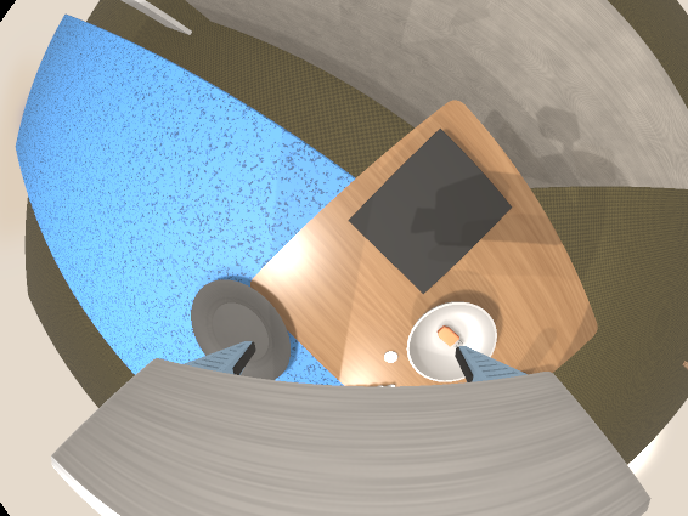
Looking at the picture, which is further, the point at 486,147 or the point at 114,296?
the point at 114,296

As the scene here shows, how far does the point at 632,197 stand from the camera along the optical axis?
0.912 metres

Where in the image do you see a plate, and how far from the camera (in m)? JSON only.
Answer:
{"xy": [240, 321], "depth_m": 0.379}

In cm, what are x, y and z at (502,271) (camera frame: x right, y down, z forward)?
(20.3, 1.7, 30.4)

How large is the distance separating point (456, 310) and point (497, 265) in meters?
0.079

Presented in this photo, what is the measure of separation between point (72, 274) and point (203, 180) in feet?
1.930

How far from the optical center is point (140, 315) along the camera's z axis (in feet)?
1.421

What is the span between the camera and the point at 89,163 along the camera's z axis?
38.9 cm

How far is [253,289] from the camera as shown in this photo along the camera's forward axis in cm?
35.1

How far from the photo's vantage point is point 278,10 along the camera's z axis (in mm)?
641

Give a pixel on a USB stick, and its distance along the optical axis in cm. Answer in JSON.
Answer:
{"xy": [449, 336], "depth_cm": 32.1}

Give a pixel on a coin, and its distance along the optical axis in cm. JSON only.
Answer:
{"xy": [390, 356], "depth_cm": 35.2}

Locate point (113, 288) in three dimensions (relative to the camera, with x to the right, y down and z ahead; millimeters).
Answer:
(-507, 63, 437)

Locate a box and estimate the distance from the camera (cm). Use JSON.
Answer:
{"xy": [430, 211], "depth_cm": 28.3}

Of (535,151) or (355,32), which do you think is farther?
(355,32)

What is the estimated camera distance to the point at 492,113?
528 millimetres

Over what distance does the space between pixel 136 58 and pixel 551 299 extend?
2.794 feet

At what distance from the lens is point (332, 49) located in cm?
78.7

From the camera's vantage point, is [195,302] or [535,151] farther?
[535,151]

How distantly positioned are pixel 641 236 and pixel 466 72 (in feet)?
5.582

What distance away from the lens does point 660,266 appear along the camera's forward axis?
3.027 ft
